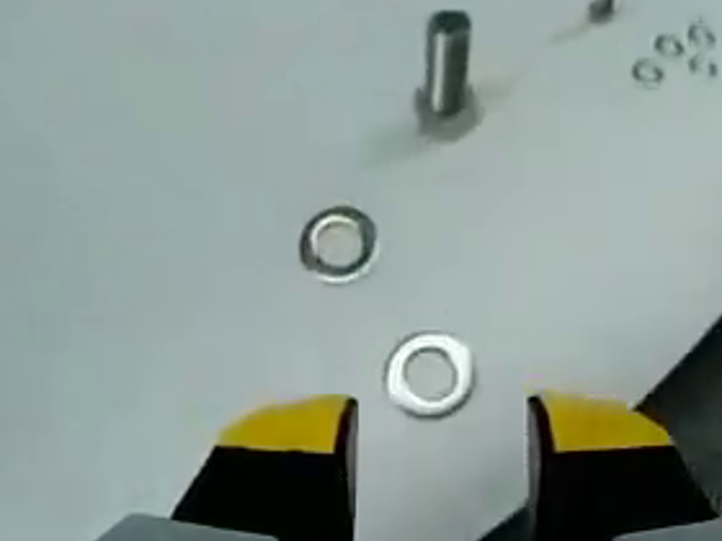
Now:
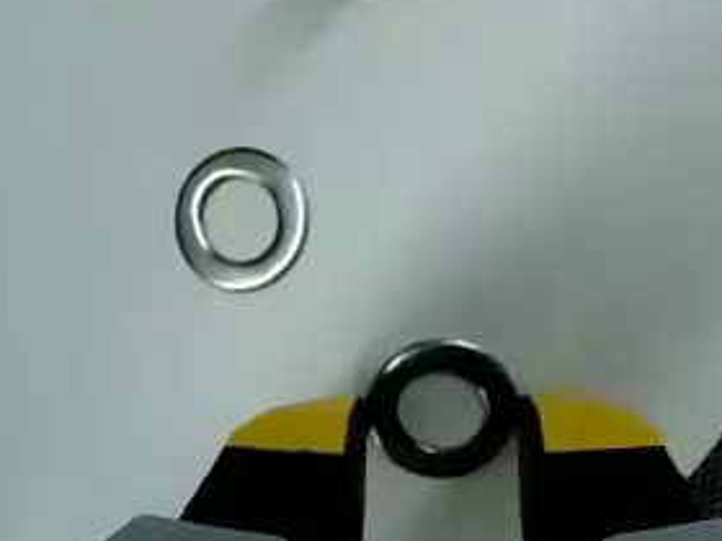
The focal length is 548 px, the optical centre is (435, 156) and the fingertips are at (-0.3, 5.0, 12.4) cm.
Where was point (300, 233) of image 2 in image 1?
[375, 259]
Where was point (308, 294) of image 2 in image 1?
[374, 292]
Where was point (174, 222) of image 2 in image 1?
[299, 238]
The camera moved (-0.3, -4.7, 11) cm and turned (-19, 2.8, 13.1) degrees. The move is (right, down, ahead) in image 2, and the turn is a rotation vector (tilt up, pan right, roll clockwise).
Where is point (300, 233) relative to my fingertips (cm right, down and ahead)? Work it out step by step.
In image 1: (375, 259)
Lens distortion: small
Corrected for the turn = (375, 259) rotated by (19, -2.8, -13.1) degrees = (353, 91)
Shift in y = 91 - 233 = -142 px
Pixels from centre = 91 - 156 = -65 px
Depth = (focal length * move down - pixels from centre * move ahead) / shift = (548 * (-4.7) - (-65) * 11) / (-142) = (-2575.6 - (-715)) / (-142) = -1860.6 / (-142) = 13.1 cm
Right of the camera = (x - centre x) * depth / focal length = (300 - 435) * 13.1 / 548 = -3.2 cm
Down from the camera = (y - centre y) * depth / focal length = (233 - 156) * 13.1 / 548 = 1.8 cm
Offset = (right, down, depth) - fingertips = (-3.2, 1.8, 13.1) - (-0.3, 5.0, 12.4) = (-2.9, -3.2, 0.7) cm
Is that point where the fingertips would close? no
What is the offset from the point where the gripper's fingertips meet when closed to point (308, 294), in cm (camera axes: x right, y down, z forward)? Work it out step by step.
In image 1: (374, 292)
Lens distortion: small
Corrected for the turn = (374, 292) rotated by (19, -2.8, -13.1) degrees = (360, 122)
Shift in y = 122 - 294 = -172 px
Pixels from centre = 122 - 156 = -34 px
Depth = (focal length * move down - pixels from centre * move ahead) / shift = (548 * (-4.7) - (-34) * 11) / (-172) = (-2575.6 - (-374)) / (-172) = -2201.6 / (-172) = 12.8 cm
Right of the camera ~ -3.1 cm
Down from the camera ~ 3.4 cm
Offset = (right, down, depth) - fingertips = (-3.1, 3.4, 12.8) - (-0.3, 5.0, 12.4) = (-2.8, -1.6, 0.4) cm
Is that point where the fingertips would close? maybe
